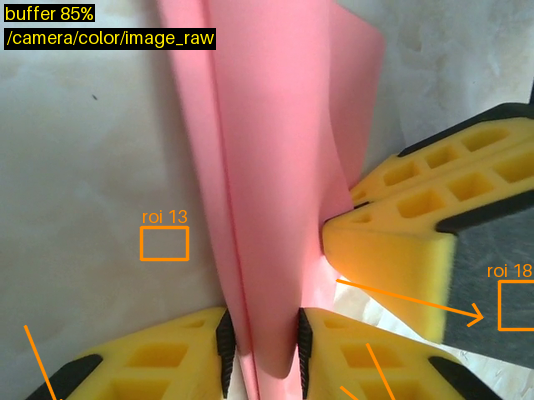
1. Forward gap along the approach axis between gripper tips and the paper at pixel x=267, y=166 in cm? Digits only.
1.1
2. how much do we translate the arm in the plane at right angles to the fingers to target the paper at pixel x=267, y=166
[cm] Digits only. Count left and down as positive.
(-0.1, -4.3)
